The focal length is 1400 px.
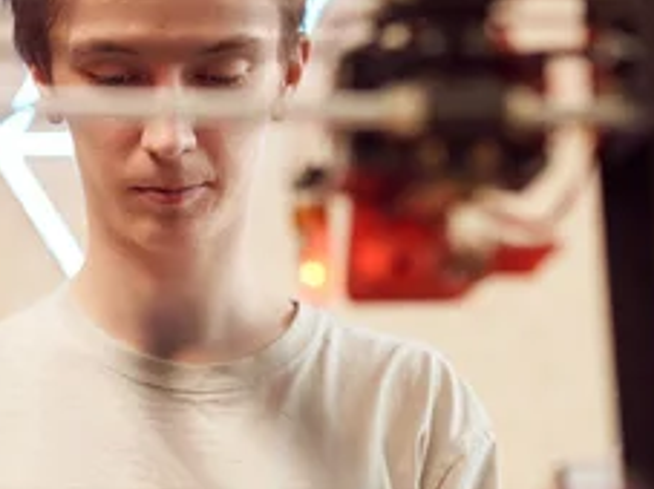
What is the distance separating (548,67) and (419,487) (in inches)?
18.0

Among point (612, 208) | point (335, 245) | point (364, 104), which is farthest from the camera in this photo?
point (335, 245)

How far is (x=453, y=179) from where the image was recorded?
70cm

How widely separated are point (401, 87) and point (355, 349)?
0.52m

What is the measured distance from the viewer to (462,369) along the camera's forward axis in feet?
7.51

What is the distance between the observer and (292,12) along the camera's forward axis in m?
1.09

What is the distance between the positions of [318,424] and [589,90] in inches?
15.2

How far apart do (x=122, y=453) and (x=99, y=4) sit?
1.12 ft

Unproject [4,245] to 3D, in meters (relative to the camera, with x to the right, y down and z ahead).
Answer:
(-0.51, 0.00, 2.18)

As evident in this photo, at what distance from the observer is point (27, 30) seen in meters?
1.11

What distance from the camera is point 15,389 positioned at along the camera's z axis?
1.13m

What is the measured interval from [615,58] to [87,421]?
20.8 inches

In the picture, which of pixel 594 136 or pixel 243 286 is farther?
pixel 243 286

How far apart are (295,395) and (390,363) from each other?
0.13 meters

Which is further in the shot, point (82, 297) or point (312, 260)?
point (82, 297)

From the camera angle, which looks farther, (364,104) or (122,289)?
(122,289)

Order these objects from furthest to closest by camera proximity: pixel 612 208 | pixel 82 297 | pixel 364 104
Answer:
pixel 82 297, pixel 612 208, pixel 364 104

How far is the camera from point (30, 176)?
1540 millimetres

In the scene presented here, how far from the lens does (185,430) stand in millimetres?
1055

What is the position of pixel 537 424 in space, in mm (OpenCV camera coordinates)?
(336, 291, 2302)

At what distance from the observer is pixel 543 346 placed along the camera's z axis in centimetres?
233

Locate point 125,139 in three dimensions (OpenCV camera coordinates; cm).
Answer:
(-16, -8, 109)

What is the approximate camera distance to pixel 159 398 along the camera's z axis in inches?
42.3
